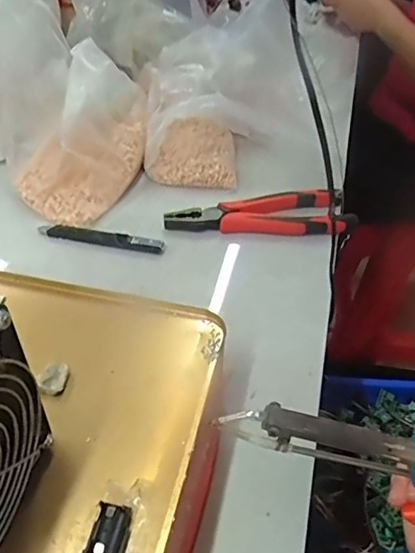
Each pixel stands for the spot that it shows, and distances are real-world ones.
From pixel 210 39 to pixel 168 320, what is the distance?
411 mm

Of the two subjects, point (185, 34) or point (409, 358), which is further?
point (409, 358)

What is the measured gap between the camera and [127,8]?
0.61 m

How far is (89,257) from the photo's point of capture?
1.635 feet

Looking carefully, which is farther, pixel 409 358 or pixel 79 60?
pixel 409 358

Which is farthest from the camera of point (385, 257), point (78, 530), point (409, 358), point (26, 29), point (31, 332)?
point (385, 257)

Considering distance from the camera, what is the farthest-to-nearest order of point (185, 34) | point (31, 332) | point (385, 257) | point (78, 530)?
1. point (385, 257)
2. point (185, 34)
3. point (31, 332)
4. point (78, 530)

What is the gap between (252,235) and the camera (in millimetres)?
511

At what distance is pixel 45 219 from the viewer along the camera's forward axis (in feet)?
1.75

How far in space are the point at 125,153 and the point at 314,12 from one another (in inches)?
24.23

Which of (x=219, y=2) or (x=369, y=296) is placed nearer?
(x=219, y=2)

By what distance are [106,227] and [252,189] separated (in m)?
0.28

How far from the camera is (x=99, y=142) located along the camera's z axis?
1.859 feet

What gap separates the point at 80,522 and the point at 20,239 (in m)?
0.34

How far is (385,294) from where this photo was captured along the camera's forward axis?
5.240 ft

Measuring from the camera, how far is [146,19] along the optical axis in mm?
640

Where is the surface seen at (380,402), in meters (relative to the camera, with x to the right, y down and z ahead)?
(0.225, 0.163, 0.648)

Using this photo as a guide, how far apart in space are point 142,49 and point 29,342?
0.48m

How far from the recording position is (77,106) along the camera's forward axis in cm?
55.7

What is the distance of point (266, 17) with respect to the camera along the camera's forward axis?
57.3 centimetres

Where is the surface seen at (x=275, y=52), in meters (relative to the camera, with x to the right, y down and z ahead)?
(0.078, -0.259, 0.580)

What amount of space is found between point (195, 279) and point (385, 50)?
25.53 inches

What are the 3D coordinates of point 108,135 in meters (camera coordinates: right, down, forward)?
(-0.114, -0.163, 0.576)
